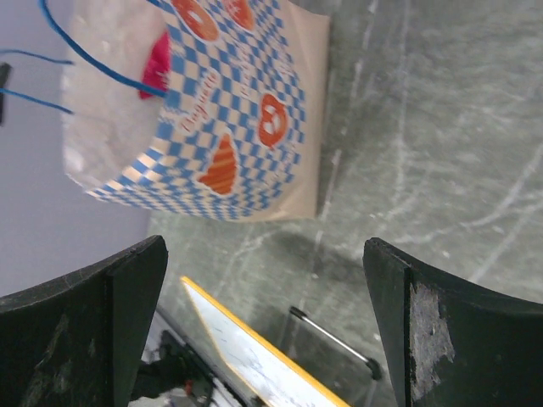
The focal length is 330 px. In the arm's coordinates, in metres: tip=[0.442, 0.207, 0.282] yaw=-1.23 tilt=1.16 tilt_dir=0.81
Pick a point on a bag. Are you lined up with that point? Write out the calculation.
Bag: at (238, 110)
Going straight down, the gripper lands at: (464, 232)
Offset right in the picture: about -0.111 m
Offset up in the picture: about 0.102 m
Picture right, in the arm's axes = (cos(yaw), sin(yaw)) = (cos(-1.23), sin(-1.23)) = (0.334, -0.942)
Picture up, in the arm's axes = (-sin(yaw), cos(yaw)) = (0.942, 0.334)
Move = offset right * picture right + offset up * picture up = -0.111 * (0.334, -0.942) + 0.102 * (0.942, 0.334) = (0.059, 0.139) m
Target = tip + move = (0.442, 0.207) + (0.059, 0.139) = (0.501, 0.346) m
Length of the move = sqrt(0.059^2 + 0.139^2) = 0.151 m
Lined up (within 0.02 m)? 0.151 >= 0.02, so no
